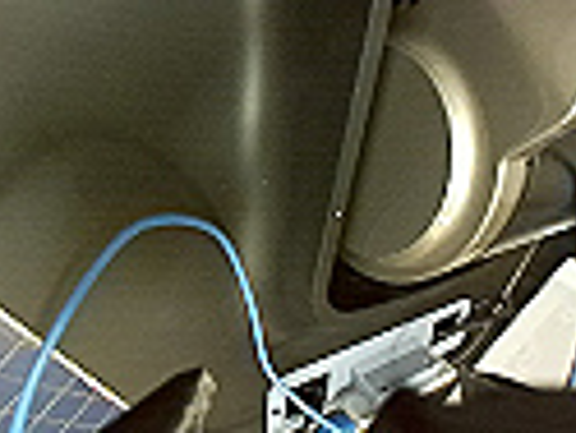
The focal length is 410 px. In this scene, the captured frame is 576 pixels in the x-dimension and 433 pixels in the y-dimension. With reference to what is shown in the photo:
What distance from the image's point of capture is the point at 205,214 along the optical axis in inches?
7.61

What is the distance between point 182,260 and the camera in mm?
194

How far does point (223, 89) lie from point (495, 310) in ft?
1.210

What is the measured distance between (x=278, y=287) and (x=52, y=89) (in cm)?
14.2

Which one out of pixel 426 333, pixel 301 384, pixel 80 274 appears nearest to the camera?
pixel 80 274

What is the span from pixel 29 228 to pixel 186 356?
10.6cm

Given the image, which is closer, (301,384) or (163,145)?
(163,145)

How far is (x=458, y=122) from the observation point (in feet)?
0.509

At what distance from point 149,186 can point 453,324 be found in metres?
0.319

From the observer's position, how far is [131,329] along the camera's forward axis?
18.9cm

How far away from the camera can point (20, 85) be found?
0.446ft

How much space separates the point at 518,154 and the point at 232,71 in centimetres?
11.5

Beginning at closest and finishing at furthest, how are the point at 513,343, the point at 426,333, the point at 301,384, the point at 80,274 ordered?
the point at 80,274 < the point at 301,384 < the point at 426,333 < the point at 513,343

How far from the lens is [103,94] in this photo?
15.2 centimetres

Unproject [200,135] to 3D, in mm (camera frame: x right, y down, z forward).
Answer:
(-38, -35, 179)

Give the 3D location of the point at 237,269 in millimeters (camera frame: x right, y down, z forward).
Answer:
(-26, 27, 208)

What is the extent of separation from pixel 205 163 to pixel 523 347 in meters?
0.888

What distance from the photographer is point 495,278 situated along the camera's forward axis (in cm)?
40.7

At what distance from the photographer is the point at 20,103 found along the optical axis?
0.451 feet

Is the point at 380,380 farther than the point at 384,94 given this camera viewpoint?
Yes

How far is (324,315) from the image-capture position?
0.762ft

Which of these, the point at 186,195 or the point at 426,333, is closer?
the point at 186,195

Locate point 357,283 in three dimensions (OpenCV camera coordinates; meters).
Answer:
(0.045, 0.044, 0.274)
